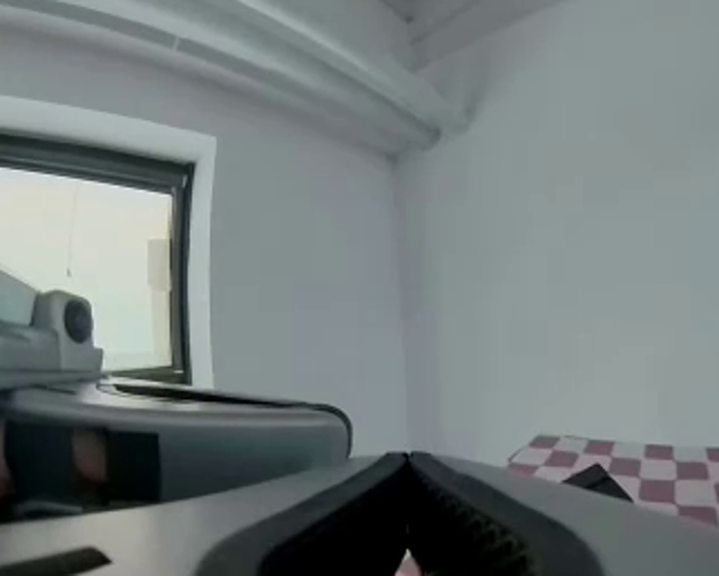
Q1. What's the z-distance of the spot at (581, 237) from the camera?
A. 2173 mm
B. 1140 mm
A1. B.

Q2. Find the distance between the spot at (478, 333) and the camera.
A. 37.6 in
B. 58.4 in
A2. B.

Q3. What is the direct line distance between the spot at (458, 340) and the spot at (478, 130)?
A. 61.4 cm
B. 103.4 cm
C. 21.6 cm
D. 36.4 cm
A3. B.

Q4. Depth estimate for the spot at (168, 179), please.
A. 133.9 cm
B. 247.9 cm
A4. A.

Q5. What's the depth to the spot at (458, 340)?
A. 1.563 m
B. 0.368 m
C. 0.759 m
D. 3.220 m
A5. A.

